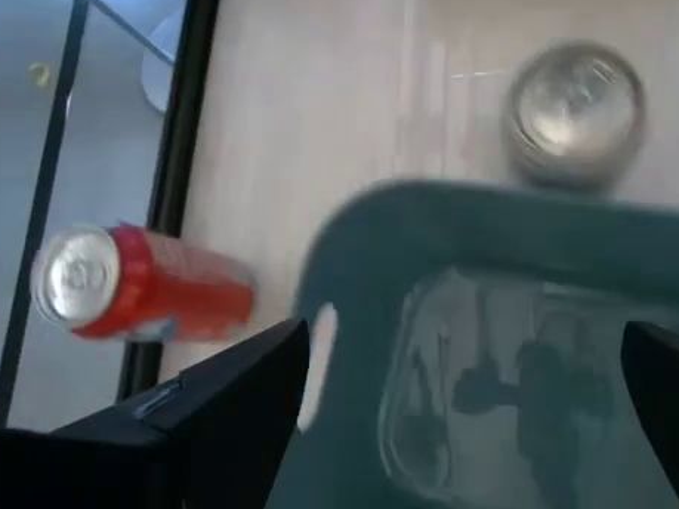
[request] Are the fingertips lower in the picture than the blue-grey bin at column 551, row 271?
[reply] yep
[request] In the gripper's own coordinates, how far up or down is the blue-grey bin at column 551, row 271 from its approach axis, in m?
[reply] down by 0.052 meters
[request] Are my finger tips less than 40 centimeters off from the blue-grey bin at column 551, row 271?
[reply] yep
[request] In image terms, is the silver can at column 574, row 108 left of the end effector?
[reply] nope
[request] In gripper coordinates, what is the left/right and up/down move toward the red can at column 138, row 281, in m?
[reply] left by 0.152 meters, then down by 0.040 meters
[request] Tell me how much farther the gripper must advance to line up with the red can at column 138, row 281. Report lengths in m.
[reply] 0.134 meters
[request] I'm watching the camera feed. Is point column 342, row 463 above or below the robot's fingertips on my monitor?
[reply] below
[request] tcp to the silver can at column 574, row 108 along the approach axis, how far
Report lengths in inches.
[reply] 4.5 inches
